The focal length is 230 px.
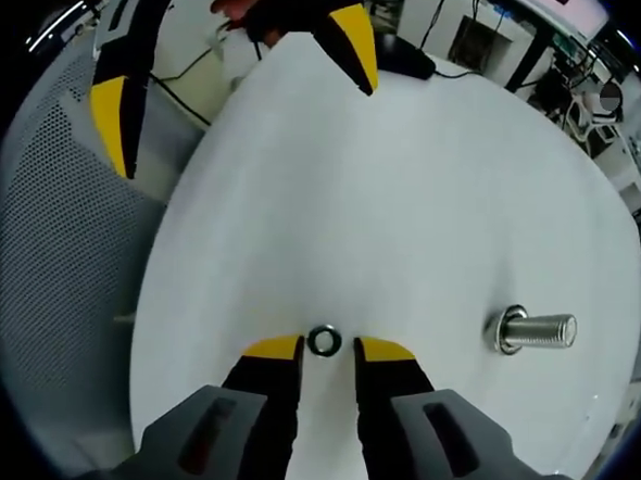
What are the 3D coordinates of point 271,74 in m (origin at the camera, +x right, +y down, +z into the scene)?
(-0.052, -0.174, 0.193)

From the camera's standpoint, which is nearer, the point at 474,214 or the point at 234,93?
the point at 474,214

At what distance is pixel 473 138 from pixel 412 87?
8.1cm

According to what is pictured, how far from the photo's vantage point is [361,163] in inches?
6.18

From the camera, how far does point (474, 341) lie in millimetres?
120

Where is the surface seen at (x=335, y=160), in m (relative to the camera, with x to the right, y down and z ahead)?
(0.011, -0.057, 0.158)

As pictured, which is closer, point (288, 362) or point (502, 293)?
point (288, 362)

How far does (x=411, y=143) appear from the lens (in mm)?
163

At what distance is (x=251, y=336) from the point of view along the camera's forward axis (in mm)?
124

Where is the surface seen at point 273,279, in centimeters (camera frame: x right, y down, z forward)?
(-2.8, 2.4, 13.4)

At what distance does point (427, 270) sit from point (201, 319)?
14.7cm

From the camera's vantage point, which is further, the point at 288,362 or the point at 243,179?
the point at 243,179

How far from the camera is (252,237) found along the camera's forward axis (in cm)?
14.2

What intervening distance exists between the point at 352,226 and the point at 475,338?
0.380 ft

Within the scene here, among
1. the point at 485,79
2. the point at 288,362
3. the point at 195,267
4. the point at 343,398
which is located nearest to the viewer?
the point at 288,362

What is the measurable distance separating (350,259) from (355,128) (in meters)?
0.10

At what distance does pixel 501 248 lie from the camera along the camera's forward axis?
13.8cm

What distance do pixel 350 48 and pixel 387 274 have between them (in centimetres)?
12.6

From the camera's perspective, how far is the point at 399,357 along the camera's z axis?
0.271 feet

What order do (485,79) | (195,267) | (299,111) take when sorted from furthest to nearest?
(485,79), (299,111), (195,267)

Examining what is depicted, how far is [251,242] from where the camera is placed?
0.462 feet

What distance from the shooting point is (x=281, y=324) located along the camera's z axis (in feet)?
0.42

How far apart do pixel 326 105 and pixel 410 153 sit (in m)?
0.08
